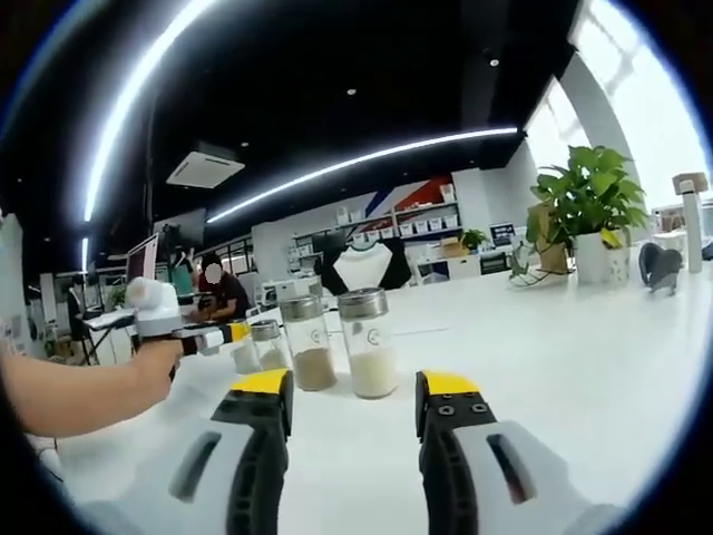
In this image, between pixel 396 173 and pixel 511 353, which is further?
pixel 396 173

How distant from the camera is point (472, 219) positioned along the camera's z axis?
4.504 metres

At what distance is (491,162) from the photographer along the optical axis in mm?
4235

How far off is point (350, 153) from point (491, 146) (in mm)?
2932

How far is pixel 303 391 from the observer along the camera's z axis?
0.279m

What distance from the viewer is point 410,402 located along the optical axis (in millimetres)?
217

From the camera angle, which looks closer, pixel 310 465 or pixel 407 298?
pixel 310 465

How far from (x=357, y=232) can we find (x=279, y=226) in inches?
82.79

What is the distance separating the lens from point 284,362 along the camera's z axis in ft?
1.093

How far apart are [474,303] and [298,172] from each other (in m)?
4.126

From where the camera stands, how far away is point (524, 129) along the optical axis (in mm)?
2713

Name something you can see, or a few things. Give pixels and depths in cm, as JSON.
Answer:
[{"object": "short bottles", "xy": [267, 347], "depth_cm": 31.8}]

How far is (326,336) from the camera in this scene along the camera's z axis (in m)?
0.300

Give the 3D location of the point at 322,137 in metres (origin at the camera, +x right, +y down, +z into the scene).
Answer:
(-0.455, -1.900, 3.069)

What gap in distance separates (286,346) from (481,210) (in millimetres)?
5098

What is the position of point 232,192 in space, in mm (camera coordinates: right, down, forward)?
(-2376, -1462, 4013)

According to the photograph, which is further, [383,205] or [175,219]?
[383,205]

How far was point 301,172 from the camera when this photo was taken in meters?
4.043
